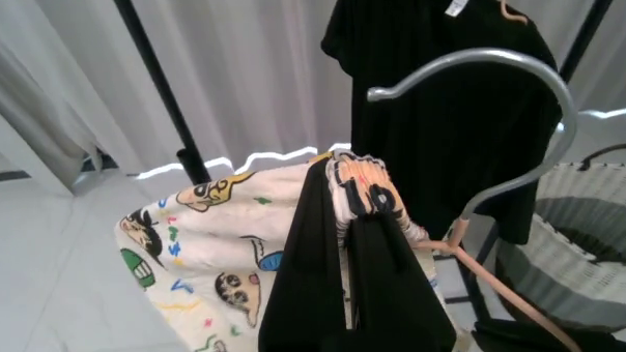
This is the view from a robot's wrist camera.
How far off is pixel x=75, y=275 from whoever took this picture? Answer in a sentence.
I'd say 131cm.
How far is pixel x=123, y=11 from where the picture was taken? Answer in a sentence.
Its depth is about 45cm.
How far from the camera would you say pixel x=261, y=66 is? Tell me briefly.
Somewhere near 132cm.
What's the depth of pixel x=492, y=91 in this frame? Answer in a sentence.
It's about 46cm away.
How far is pixel x=419, y=211 from me, looking through this camera? Tell me briefly.
Maybe 74cm.
What is the direct line distance between pixel x=261, y=66 and pixel x=123, y=11? Answer in a sentence.
They're about 89cm apart.
In terms of distance to the camera, which is greater: pixel x=262, y=54 or pixel x=593, y=74? Answer in a sentence.
Pixel x=593, y=74 lies farther out.
Could you work out the distance between pixel x=262, y=54 and pixel x=492, y=91? Tell me briefly.
About 99cm.
